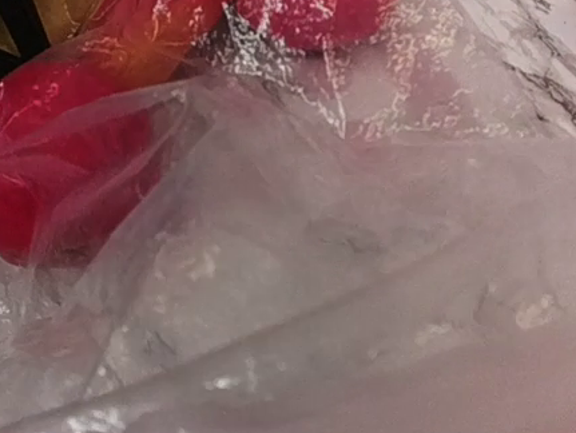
Query: Does the spot at pixel (313,346) appear deeper in the image than the spot at pixel (342,159)? (yes/no)
Result: No.
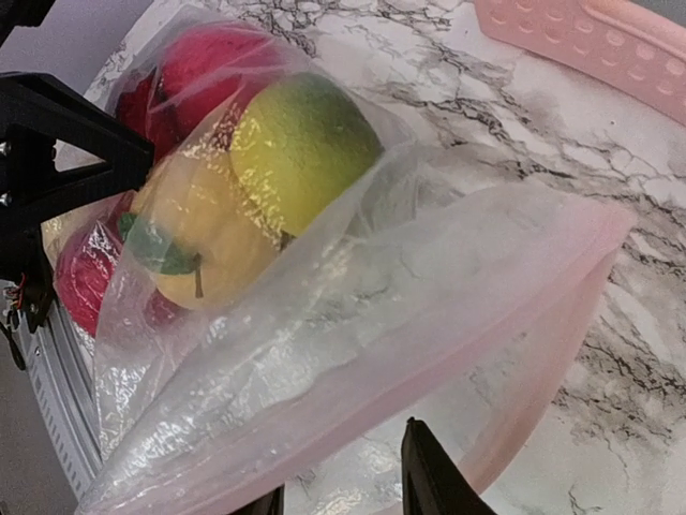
Query: Does the spot at pixel (446,477) appear deeper in the image than the spot at pixel (233,295)? (yes/no)
Result: No.
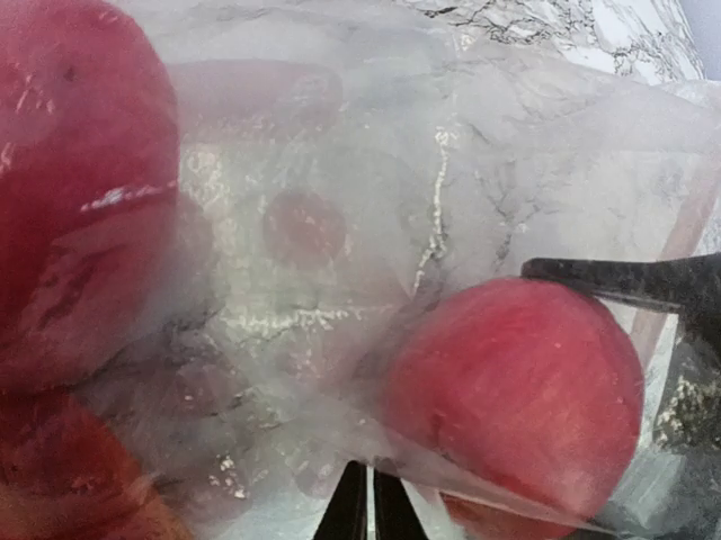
Query: Does the spot at pixel (257,425) appear deeper in the image than the spot at pixel (451,224)? (yes/no)
Result: No.
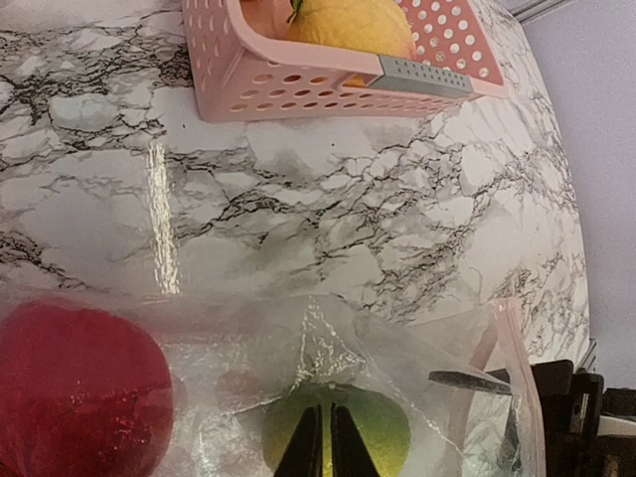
Query: Does the spot at pixel (347,53) appear deeper in the image than the spot at pixel (161,23)? (yes/no)
Result: No.
